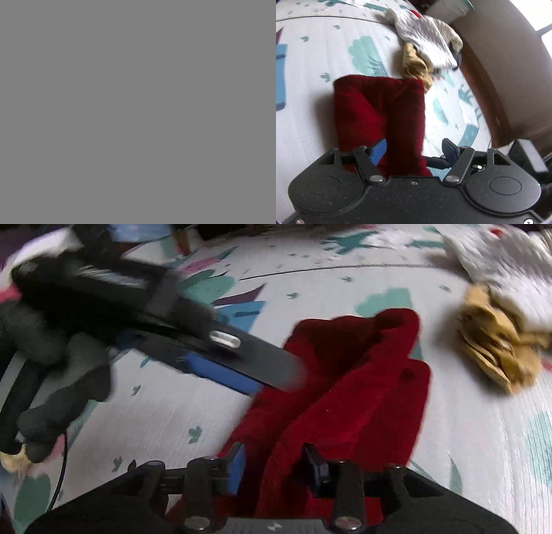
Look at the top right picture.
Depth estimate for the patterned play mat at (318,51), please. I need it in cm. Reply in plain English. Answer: The patterned play mat at (318,51) sits 21.4 cm from the camera.
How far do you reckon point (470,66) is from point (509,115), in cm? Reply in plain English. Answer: The actual distance between point (470,66) and point (509,115) is close to 75.7 cm.
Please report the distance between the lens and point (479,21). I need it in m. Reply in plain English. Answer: Point (479,21) lies at roughly 1.111 m from the camera.
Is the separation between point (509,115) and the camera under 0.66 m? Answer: No
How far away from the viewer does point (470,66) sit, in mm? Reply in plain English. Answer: Along the camera's viewing axis, point (470,66) is 1141 mm out.
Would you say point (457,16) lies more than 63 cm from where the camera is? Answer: Yes
